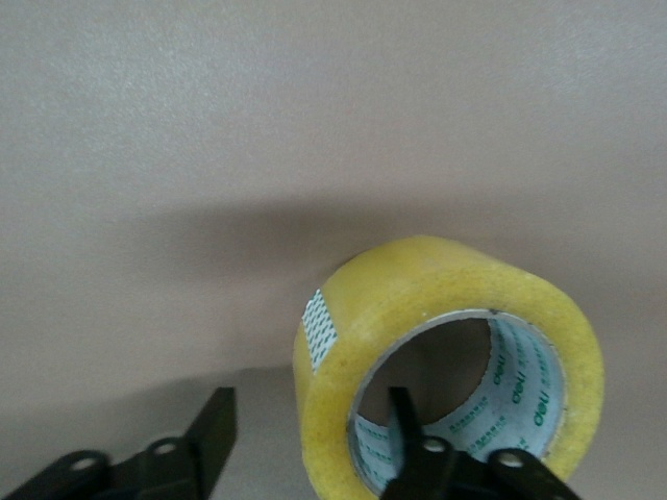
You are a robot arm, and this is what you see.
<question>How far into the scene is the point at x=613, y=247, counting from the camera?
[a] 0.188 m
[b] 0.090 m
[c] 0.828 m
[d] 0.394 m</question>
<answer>a</answer>
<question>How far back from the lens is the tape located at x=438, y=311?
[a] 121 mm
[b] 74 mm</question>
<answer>a</answer>
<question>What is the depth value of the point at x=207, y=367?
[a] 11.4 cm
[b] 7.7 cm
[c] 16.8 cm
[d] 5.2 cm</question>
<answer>c</answer>
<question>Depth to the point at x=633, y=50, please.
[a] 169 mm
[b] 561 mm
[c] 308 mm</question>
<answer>a</answer>
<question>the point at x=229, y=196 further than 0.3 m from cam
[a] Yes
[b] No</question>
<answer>b</answer>
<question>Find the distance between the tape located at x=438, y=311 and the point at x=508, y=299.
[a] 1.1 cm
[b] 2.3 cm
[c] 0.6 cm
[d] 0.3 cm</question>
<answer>b</answer>
